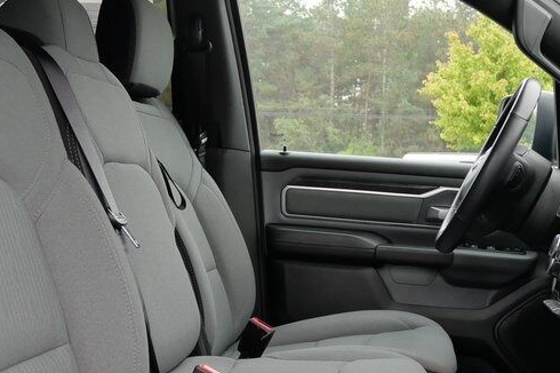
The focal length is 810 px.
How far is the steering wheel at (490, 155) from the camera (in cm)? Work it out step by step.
Endpoints: (538, 82), (447, 253)
Physical size ≈ 38.9 cm
Size in the image = √((538 − 447)² + (253 − 82)²) = 194 px
Distance from the camera = focal length × physical size / size in the image = 810 × 38.9 / 194 = 162.4 cm
